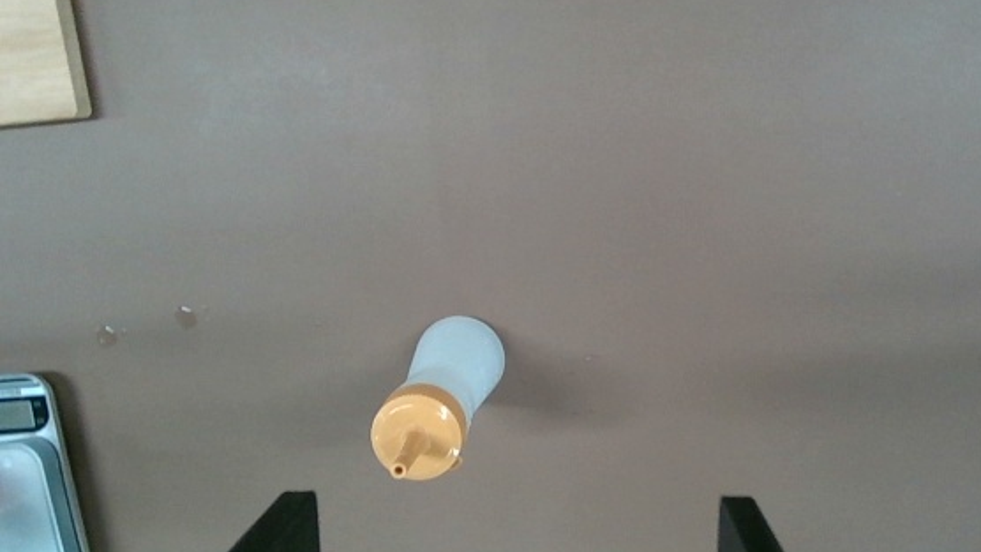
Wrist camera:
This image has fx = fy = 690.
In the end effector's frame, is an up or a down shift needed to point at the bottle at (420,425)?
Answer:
down
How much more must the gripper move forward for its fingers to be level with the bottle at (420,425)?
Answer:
around 216 millimeters
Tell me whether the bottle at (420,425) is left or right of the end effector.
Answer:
left
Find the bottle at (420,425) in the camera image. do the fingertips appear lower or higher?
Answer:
lower
